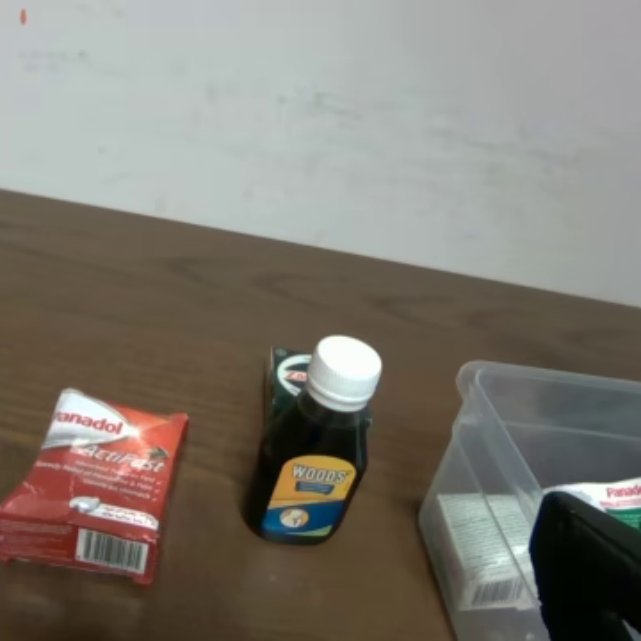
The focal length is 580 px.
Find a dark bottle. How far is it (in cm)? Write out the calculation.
Position in the image: (314, 446)
Edges: (273, 421), (365, 465)
Size in pixels = sqrt((365 - 273)^2 + (465 - 421)^2) = 102 px
True size ≈ 4.7 cm
Depth = focal length * true size / size in pixels = 580 * 4.7 / 102 = 26.7 cm
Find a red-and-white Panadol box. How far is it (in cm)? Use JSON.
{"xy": [81, 517], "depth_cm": 24.5}
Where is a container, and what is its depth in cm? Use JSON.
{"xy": [554, 428], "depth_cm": 31.0}
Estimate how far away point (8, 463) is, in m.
0.30
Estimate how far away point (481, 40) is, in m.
0.50
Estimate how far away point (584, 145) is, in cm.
55.2
